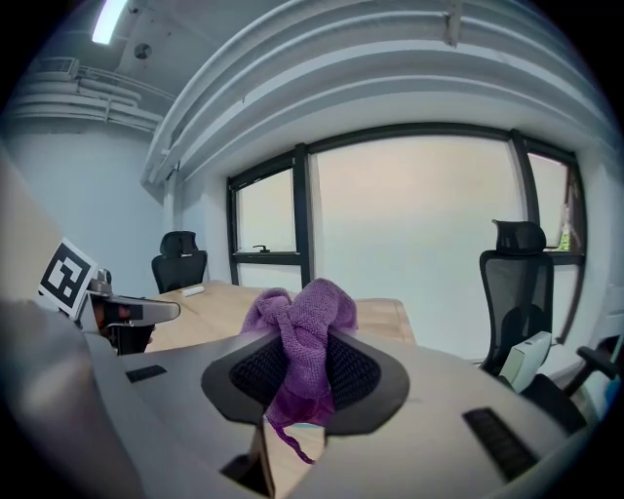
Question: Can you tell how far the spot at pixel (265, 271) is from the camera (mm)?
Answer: Somewhere near 1315 mm.

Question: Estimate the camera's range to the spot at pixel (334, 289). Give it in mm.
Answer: 109 mm from the camera.

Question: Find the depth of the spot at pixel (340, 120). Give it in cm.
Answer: The camera is 71.4 cm from the spot at pixel (340, 120).

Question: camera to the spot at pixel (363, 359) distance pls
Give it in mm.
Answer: I'd estimate 63 mm.

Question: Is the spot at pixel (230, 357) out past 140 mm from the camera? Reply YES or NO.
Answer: NO

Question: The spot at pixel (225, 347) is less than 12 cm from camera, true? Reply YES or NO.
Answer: YES

